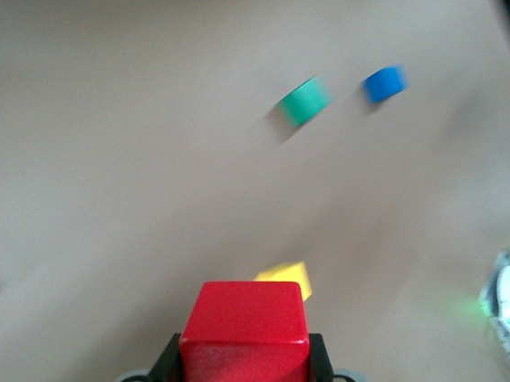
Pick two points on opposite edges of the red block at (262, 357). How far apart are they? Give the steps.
Physical size ≈ 4.7 cm
Opposite edges: (182, 357), (307, 357)
Apparent size = 307 − 182 = 125 px
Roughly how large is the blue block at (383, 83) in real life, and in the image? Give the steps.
Physical size ≈ 7.4 cm
Opposite edges: (368, 91), (403, 74)
Apparent size = √((403 − 368)² + (91 − 74)²) = 39 px
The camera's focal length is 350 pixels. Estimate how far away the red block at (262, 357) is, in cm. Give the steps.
Depth = focal length × physical size / apparent size = 350 × 4.7 / 125 = 13.2 cm
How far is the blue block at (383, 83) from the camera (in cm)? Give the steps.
Depth = focal length × physical size / apparent size = 350 × 7.4 / 39 = 66.4 cm
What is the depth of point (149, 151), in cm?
44.7
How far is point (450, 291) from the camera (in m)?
0.747
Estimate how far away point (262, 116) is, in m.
0.550
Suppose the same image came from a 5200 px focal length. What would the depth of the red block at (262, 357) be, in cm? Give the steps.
Depth = focal length × physical size / apparent size = 5200 × 4.7 / 125 = 195.5 cm
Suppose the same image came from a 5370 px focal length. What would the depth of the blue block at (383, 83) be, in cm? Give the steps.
Depth = focal length × physical size / apparent size = 5370 × 7.4 / 39 = 1018.9 cm
